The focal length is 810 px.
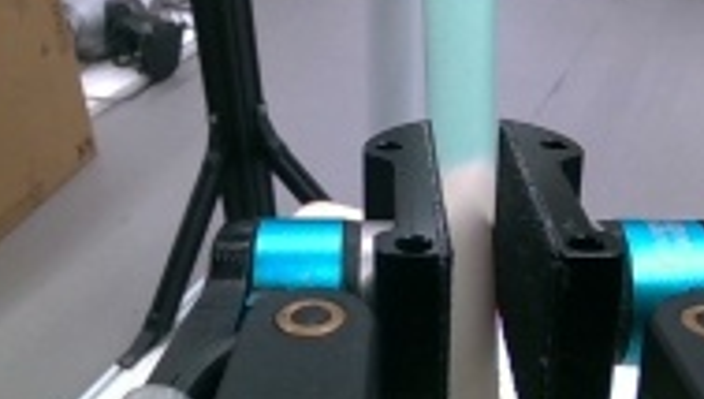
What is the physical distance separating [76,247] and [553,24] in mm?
1647

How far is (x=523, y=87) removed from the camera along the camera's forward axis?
88.28 inches

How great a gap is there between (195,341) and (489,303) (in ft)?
0.140

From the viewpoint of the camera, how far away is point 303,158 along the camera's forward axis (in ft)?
6.486

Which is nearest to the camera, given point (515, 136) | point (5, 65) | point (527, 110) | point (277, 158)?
point (515, 136)

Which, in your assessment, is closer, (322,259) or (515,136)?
(322,259)

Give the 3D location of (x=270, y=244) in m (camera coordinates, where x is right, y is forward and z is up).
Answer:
(-0.008, 0.085, -0.005)

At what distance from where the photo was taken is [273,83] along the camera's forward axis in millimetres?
2320

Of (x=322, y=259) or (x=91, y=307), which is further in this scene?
(x=91, y=307)

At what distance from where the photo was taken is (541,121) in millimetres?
2075

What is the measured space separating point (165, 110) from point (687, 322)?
226.8 cm

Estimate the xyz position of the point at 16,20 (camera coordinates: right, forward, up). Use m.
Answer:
(-0.708, 1.723, 0.381)

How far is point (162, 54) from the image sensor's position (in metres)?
2.344

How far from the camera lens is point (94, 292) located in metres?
1.625

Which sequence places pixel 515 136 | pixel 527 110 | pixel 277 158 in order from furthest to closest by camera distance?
pixel 527 110
pixel 277 158
pixel 515 136

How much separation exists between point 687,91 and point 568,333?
2.293 meters

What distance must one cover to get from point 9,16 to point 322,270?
71.18 inches

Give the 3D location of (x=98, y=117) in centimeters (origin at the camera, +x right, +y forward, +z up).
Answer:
(-68.9, 223.4, 22.7)

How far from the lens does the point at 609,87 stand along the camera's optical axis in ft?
7.270

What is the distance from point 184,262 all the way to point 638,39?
5.624 ft

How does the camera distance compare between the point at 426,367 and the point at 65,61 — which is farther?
the point at 65,61

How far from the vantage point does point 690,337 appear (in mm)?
67

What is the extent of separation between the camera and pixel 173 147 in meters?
2.087
